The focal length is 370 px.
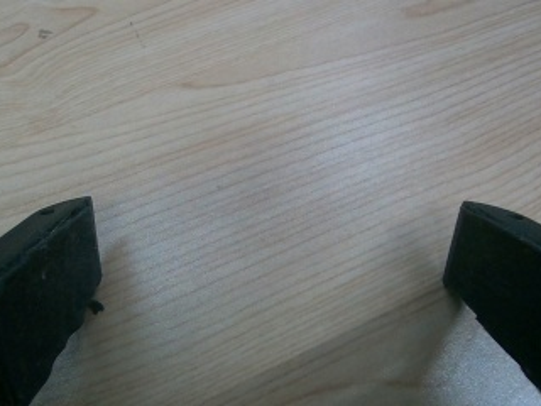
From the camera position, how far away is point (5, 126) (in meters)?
0.135

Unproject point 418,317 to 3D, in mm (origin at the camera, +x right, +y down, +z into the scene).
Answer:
(50, 39, 129)

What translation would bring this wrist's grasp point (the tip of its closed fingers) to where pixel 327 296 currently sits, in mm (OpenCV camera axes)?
(20, 25, 14)

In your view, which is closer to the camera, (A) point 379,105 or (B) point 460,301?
(B) point 460,301

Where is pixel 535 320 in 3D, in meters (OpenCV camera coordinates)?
(0.054, 0.024, 0.079)

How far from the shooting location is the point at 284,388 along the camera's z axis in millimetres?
117

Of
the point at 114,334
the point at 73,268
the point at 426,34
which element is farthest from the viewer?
the point at 426,34

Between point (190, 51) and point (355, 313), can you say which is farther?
point (190, 51)

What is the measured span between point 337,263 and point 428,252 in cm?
3.4

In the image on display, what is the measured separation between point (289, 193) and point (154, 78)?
0.074 metres

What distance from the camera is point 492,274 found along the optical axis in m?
0.088

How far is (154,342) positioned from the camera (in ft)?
0.381

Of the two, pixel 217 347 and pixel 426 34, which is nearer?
pixel 217 347

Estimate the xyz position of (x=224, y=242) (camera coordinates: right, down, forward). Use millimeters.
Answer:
(-17, 14, 129)

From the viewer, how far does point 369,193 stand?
0.466 ft

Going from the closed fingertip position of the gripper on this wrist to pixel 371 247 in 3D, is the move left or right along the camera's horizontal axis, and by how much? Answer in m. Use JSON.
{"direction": "right", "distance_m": 0.036}

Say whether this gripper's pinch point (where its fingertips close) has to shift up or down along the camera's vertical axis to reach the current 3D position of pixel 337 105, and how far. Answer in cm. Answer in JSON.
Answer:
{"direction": "up", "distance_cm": 4.8}

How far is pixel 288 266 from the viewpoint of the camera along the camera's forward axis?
0.425 ft

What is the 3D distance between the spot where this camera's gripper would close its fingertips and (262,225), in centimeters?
1.9

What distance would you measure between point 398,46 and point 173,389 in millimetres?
165

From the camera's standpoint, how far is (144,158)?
0.448 feet

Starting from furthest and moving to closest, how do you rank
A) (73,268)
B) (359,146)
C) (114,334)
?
(359,146) → (114,334) → (73,268)

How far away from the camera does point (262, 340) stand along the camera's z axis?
120 mm

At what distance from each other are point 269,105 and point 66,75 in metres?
0.086

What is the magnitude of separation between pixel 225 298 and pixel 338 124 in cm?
8.2

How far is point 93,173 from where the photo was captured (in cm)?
13.2

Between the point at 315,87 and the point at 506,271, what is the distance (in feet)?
0.331
